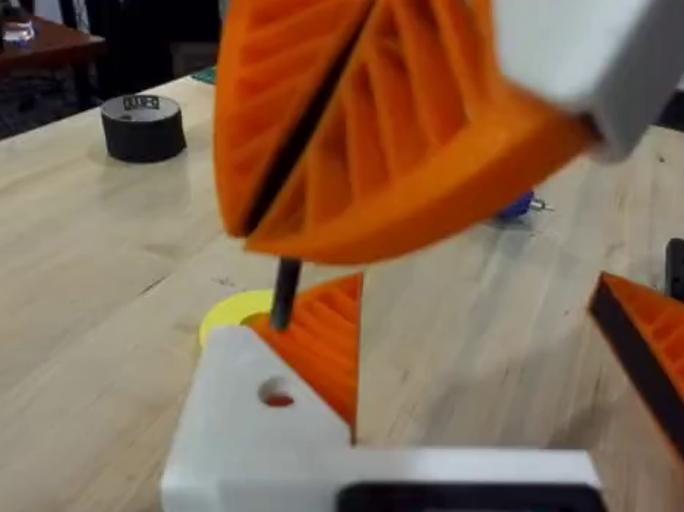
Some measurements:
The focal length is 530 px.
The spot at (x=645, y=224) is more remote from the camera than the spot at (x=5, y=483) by 11.9 inches.
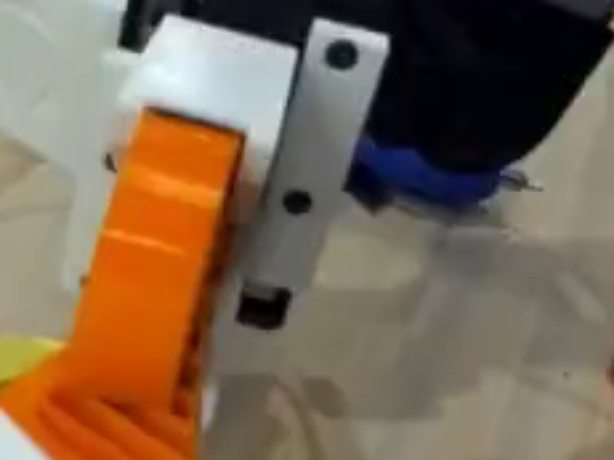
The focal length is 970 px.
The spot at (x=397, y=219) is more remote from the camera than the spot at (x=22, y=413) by 15.4 inches.
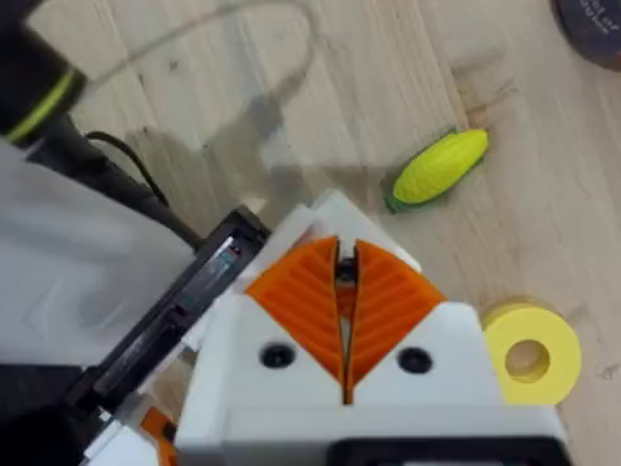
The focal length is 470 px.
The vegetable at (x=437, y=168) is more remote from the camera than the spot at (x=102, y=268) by 7.3 inches.
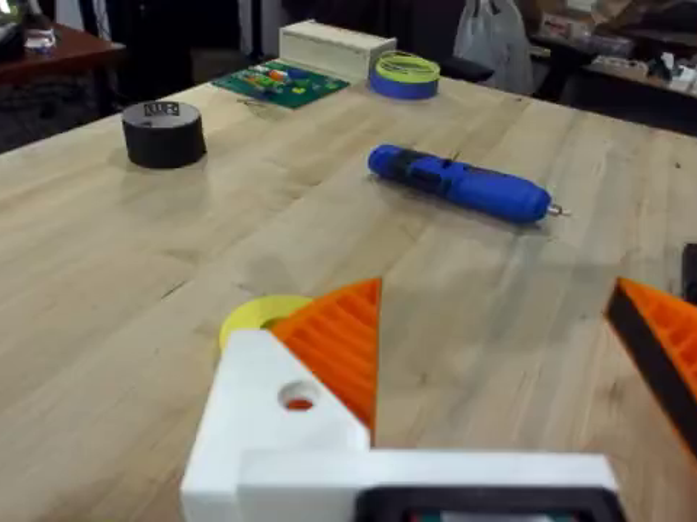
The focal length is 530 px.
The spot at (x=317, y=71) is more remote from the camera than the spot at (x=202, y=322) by 20.3 inches.
